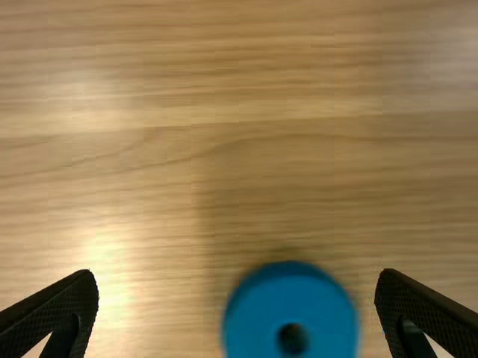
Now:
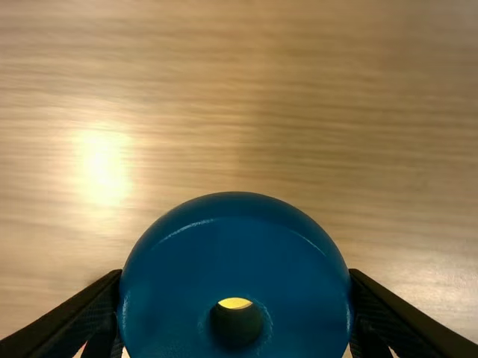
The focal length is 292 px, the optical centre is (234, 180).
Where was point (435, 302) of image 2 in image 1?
out of view
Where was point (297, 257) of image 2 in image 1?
moved
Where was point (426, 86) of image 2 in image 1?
[305, 222]
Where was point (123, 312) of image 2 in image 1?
on the gripper
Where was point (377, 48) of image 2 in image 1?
[248, 195]
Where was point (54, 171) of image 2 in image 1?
out of view
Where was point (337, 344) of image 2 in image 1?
on the gripper
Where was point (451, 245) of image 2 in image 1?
out of view
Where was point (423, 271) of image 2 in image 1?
out of view
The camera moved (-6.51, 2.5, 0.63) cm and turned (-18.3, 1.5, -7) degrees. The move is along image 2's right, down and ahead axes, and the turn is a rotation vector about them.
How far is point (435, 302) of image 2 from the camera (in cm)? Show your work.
Match in image 1: out of view, so can't triangulate
Depth by eye ≈ 19.2 cm
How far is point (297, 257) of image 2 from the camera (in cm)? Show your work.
Match in image 1: it moved, so can't triangulate
Depth by eye ≈ 7.2 cm
